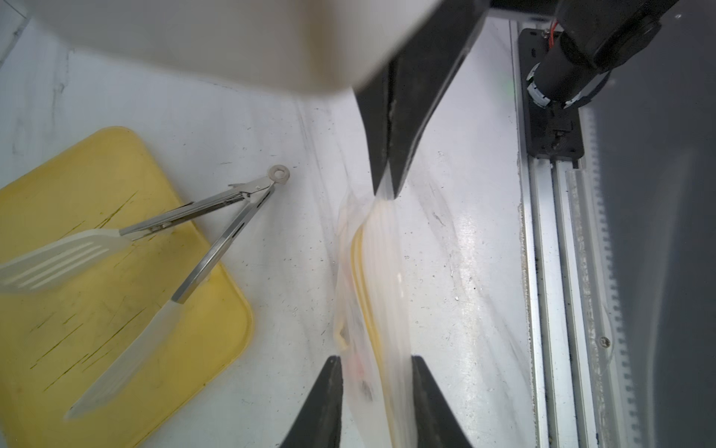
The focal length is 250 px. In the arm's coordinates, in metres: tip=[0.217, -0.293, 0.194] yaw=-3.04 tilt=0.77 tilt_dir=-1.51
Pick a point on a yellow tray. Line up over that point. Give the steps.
Yellow tray: at (103, 184)
Spot straight below the gripper: (363, 328)
Gap right in the image ~ -0.296 m
Gap up in the image ~ 0.146 m
Image right, in the arm's axes = (cos(yaw), sin(yaw)) = (cos(-3.04), sin(-3.04)) = (-0.995, -0.101)
Image up, in the arm's axes = (-sin(yaw), cos(yaw)) = (0.101, -0.995)
Move = gap right * image right + gap up * image up = -0.296 * (-0.995, -0.101) + 0.146 * (0.101, -0.995) = (0.309, -0.115) m
Target = tip + move = (0.217, -0.293) + (0.309, -0.115) = (0.526, -0.408) m
Length of the move = sqrt(0.309**2 + (-0.115)**2) = 0.330 m
Already lined up (within 0.02 m)? 0.330 >= 0.02, so no
